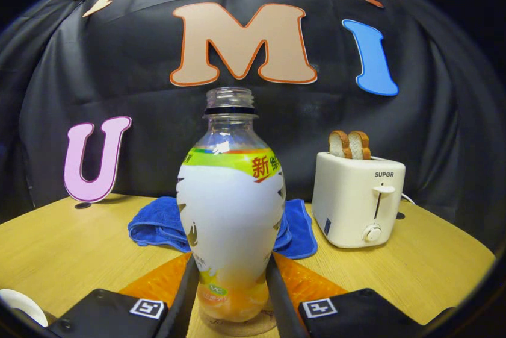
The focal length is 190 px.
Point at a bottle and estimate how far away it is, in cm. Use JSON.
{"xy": [230, 189], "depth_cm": 7.8}
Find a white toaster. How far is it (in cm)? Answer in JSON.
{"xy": [358, 185], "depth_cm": 23.1}
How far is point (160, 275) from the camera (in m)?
0.093
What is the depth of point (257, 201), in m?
0.079
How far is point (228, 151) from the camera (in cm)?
8.2
